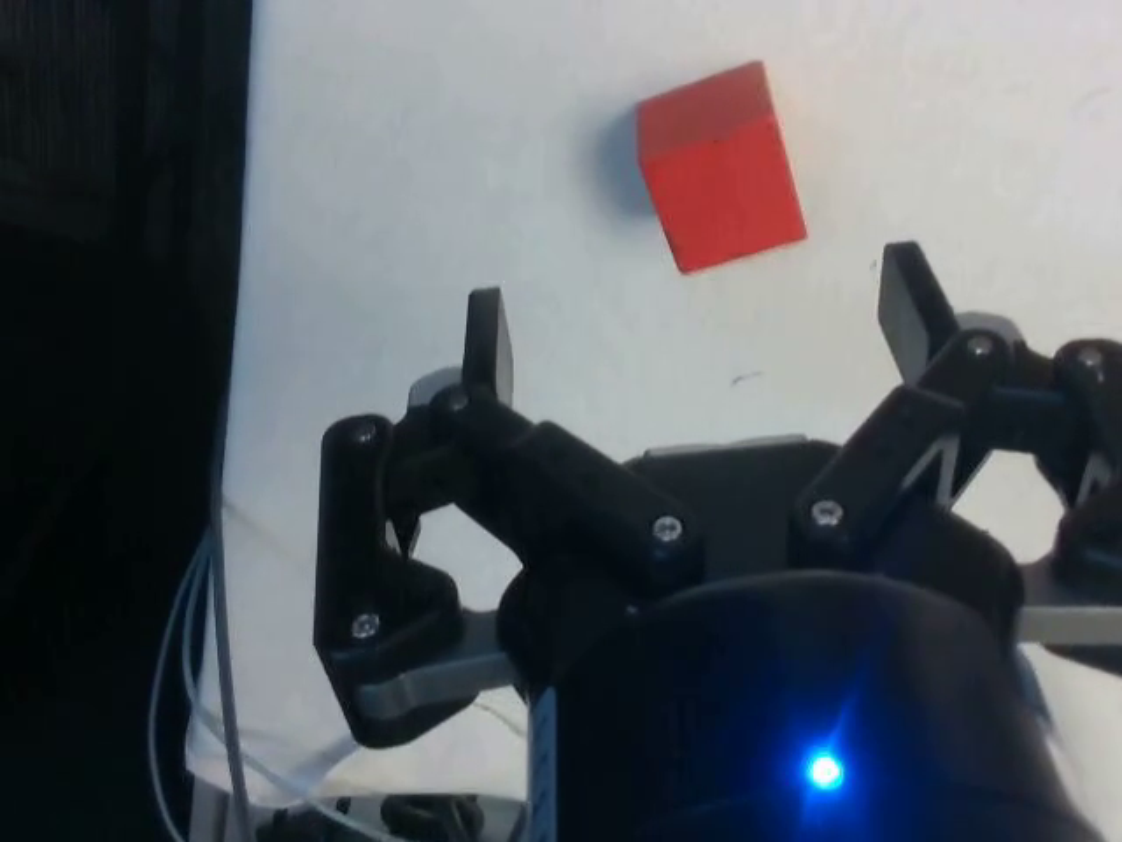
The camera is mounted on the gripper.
The red cube @ (714,167): how long in centimetres? Answer in JSON.
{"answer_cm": 6.7}
teleop here, will the red cube @ (714,167) fit between the pads at 6.7 cm open? Answer in JSON.
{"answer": true}
